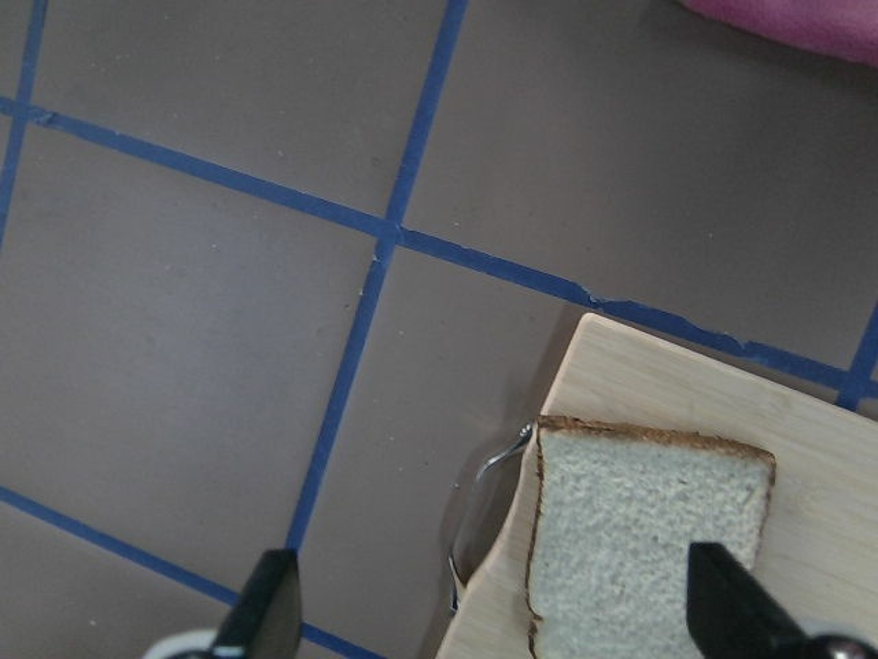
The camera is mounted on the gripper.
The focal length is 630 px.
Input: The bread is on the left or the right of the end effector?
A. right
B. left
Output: A
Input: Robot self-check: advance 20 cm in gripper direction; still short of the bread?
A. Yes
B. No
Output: B
